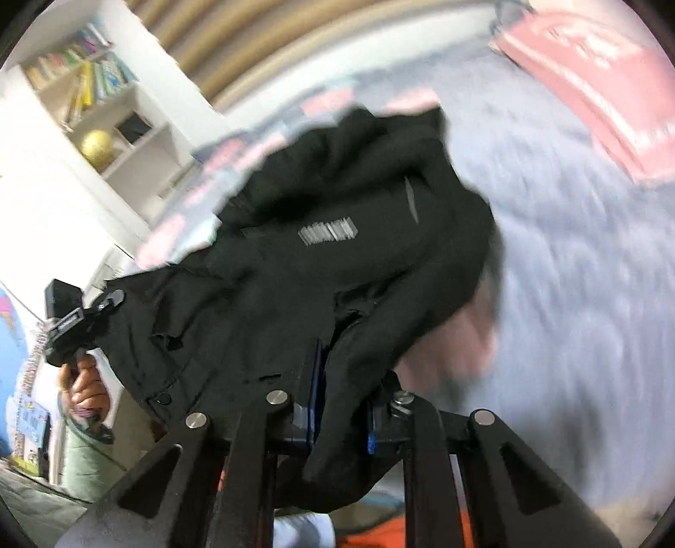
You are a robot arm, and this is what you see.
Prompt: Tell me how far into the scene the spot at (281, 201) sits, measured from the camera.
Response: 34.9 cm

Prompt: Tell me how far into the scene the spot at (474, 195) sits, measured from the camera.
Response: 23.0 cm

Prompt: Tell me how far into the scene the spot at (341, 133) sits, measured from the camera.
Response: 35.9 cm

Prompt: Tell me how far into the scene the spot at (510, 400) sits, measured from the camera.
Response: 13.7 cm

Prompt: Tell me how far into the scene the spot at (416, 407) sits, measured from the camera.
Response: 7.4 cm

